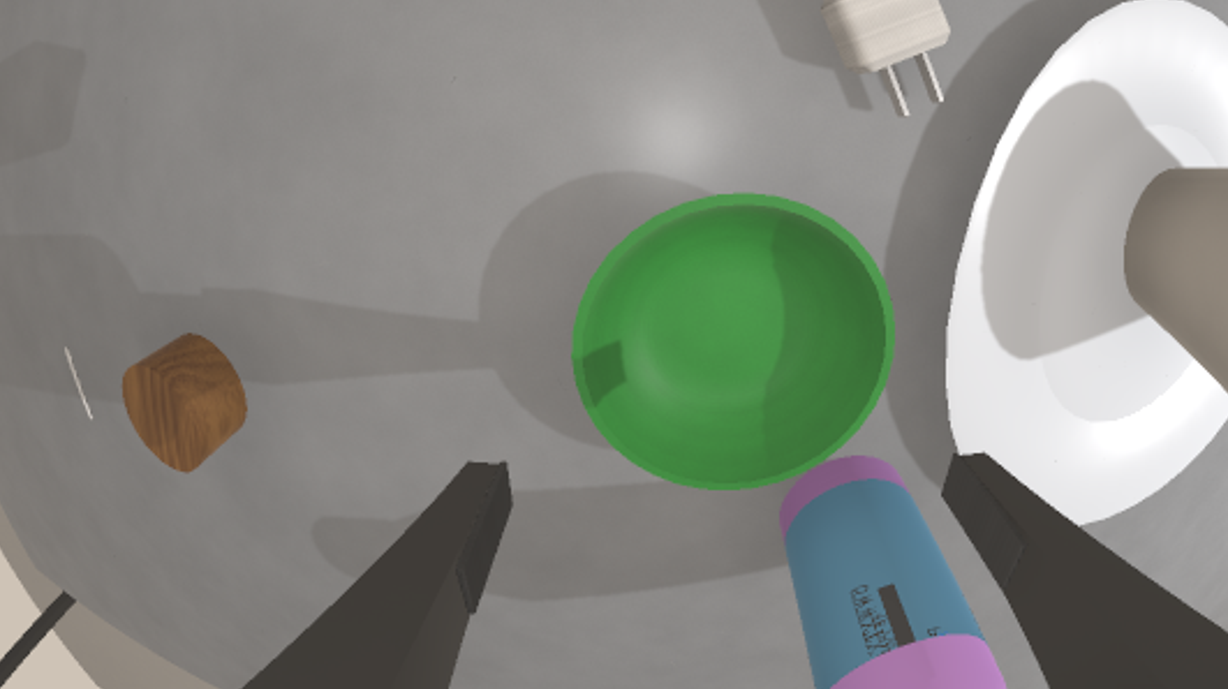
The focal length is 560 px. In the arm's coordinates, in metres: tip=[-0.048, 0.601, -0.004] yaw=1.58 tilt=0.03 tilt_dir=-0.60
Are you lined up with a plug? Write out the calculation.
Plug: at (889, 26)
Where the gripper would land: (714, 342)
Gap right in the picture ≈ 0.045 m
Gap up in the picture ≈ 0.099 m
Picture right, in the arm's axes = (cos(yaw), sin(yaw)) = (cos(1.58), sin(1.58)) = (-0.009, 1.000)
Picture up, in the arm's axes = (-sin(yaw), cos(yaw)) = (-1.000, -0.009)
Move = gap right · picture right + gap up · picture up = 0.045 · (-0.009, 1.000) + 0.099 · (-1.000, -0.009) = (-0.099, 0.044) m
Goal = tip + move = (-0.048, 0.601) + (-0.099, 0.044) = (-0.147, 0.645) m
Length of the move = √((-0.099)² + 0.044²) = 0.108 m
Lined up (within 0.02 m)? 0.108 ≥ 0.02, so no
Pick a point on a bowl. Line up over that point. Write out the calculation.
Bowl: at (734, 341)
Where the gripper would land: (714, 342)
Gap right in the picture ≈ 0.007 m
Gap up in the picture ≈ 0.000 m
Picture right, in the arm's axes = (cos(yaw), sin(yaw)) = (cos(1.58), sin(1.58)) = (-0.009, 1.000)
Picture up, in the arm's axes = (-sin(yaw), cos(yaw)) = (-1.000, -0.009)
Move = gap right · picture right + gap up · picture up = 0.007 · (-0.009, 1.000) + 0.000 · (-1.000, -0.009) = (0.000, 0.007) m
Goal = tip + move = (-0.048, 0.601) + (0.000, 0.007) = (-0.048, 0.608) m
Length of the move = √(0.000² + 0.007²) = 0.007 m
Lined up before the move (within 0.02 m)? 0.007 < 0.02, so yes
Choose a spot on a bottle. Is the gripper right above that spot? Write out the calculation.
Bottle: at (877, 590)
Where the gripper would land: (714, 342)
Gap right in the picture ≈ 0.048 m
Gap up in the picture ≈ -0.051 m
Picture right, in the arm's axes = (cos(yaw), sin(yaw)) = (cos(1.58), sin(1.58)) = (-0.009, 1.000)
Picture up, in the arm's axes = (-sin(yaw), cos(yaw)) = (-1.000, -0.009)
Move = gap right · picture right + gap up · picture up = 0.048 · (-0.009, 1.000) + (-0.051) · (-1.000, -0.009) = (0.051, 0.048) m
Goal = tip + move = (-0.048, 0.601) + (0.051, 0.048) = (0.003, 0.649) m
Length of the move = √(0.051² + 0.048²) = 0.070 m
Lined up (within 0.02 m)? 0.070 ≥ 0.02, so no
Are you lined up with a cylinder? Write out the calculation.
Cylinder: at (183, 401)
Where the gripper would land: (714, 342)
Gap right in the picture ≈ -0.201 m
Gap up in the picture ≈ -0.023 m
Picture right, in the arm's axes = (cos(yaw), sin(yaw)) = (cos(1.58), sin(1.58)) = (-0.009, 1.000)
Picture up, in the arm's axes = (-sin(yaw), cos(yaw)) = (-1.000, -0.009)
Move = gap right · picture right + gap up · picture up = -0.201 · (-0.009, 1.000) + (-0.023) · (-1.000, -0.009) = (0.025, -0.201) m
Goal = tip + move = (-0.048, 0.601) + (0.025, -0.201) = (-0.023, 0.400) m
Length of the move = √(0.025² + (-0.201)²) = 0.203 m
Lined up (within 0.02 m)? 0.203 ≥ 0.02, so no
